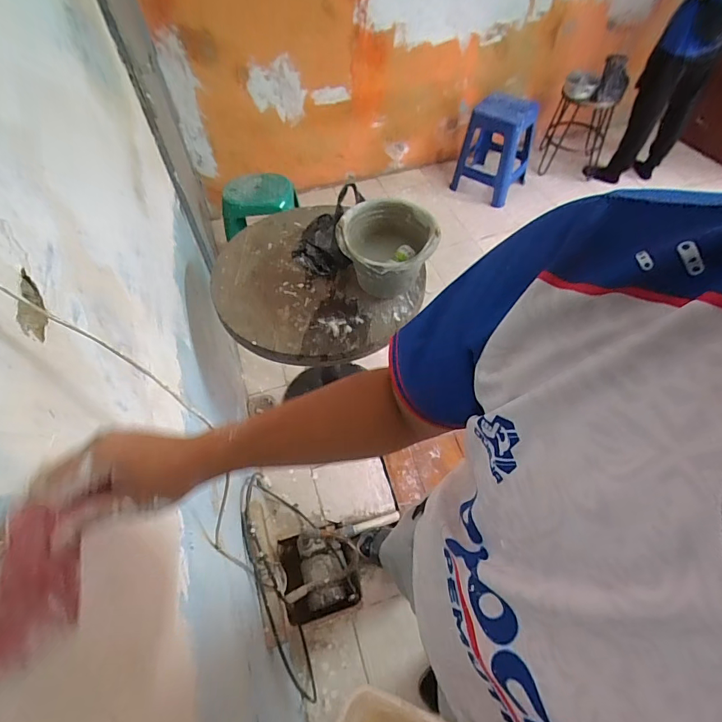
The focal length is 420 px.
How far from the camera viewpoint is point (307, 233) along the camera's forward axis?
1.21 m

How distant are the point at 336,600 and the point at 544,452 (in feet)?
4.45

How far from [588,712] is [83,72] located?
1.20 meters

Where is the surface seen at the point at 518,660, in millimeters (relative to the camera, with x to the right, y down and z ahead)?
(110, 208, 294)

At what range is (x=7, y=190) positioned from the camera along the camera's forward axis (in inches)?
16.68

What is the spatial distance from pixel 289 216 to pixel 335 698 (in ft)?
4.70

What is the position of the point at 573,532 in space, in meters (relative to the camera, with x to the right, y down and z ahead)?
(0.112, 0.091, 0.224)

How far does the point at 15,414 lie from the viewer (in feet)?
1.15

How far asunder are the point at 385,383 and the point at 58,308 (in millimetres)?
372

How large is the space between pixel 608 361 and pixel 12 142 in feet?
2.02

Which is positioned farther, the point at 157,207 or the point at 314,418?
the point at 157,207

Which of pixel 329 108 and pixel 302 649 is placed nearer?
pixel 302 649

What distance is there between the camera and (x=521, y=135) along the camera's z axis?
2388 mm

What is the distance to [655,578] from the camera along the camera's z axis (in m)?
0.19

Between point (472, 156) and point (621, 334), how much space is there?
2.70 meters

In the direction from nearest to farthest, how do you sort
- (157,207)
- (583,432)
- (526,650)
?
(583,432) < (526,650) < (157,207)

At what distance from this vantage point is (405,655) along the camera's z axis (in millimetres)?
1256

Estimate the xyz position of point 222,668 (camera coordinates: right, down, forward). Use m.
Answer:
(-0.228, 0.505, 0.695)

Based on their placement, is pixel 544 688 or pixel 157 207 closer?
pixel 544 688

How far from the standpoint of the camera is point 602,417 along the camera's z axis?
0.21m

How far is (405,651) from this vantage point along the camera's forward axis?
1263 mm

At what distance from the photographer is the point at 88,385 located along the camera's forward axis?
1.627 ft

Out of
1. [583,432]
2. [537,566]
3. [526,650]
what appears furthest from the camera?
[526,650]
